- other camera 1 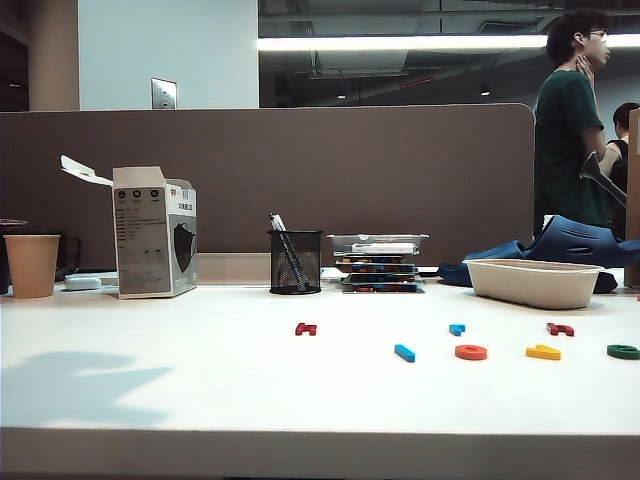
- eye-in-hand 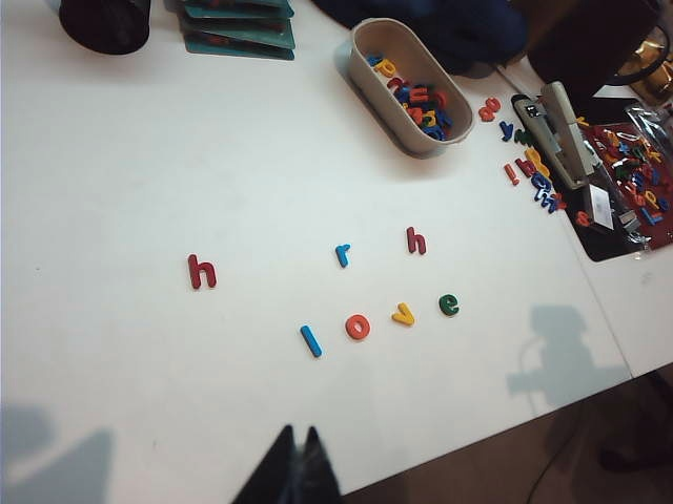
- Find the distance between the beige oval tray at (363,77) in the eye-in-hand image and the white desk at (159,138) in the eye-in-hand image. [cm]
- 25.7 cm
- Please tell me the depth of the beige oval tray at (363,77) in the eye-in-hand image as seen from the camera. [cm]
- 58.9 cm
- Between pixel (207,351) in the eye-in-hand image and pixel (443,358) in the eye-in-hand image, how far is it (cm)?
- 24.3 cm
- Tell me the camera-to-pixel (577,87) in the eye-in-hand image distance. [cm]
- 81.4 cm
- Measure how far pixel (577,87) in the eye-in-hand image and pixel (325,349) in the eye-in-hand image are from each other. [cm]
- 66.2 cm
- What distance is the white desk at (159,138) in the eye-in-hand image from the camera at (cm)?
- 47.4 cm
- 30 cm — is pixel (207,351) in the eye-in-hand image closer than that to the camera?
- No
